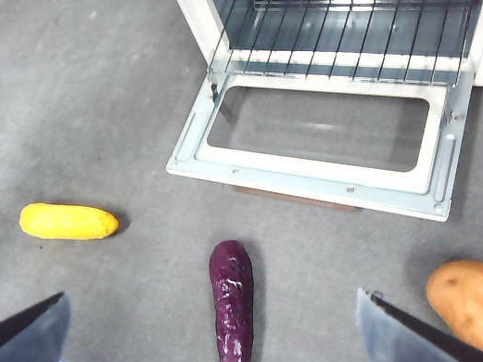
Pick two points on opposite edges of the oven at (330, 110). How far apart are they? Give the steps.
Real span ≈ 28.8 cm
Edges: (191, 110), (466, 110)
Span in the image = 466 - 191 = 275 px
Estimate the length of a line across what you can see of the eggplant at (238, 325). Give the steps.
Real span ≈ 3.5 cm
Edges: (216, 327), (252, 324)
Span in the image = √((252 - 216)² + (327 - 324)²) = 36 px
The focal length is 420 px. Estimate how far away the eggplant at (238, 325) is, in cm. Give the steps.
Distance = focal length · real span / span in the image = 420 · 3.5 / 36 = 40.8 cm
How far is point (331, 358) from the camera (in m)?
0.394
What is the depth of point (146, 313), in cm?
46.9
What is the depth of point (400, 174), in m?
0.394
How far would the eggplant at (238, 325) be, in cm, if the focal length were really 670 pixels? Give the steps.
Distance = focal length · real span / span in the image = 670 · 3.5 / 36 = 65.1 cm
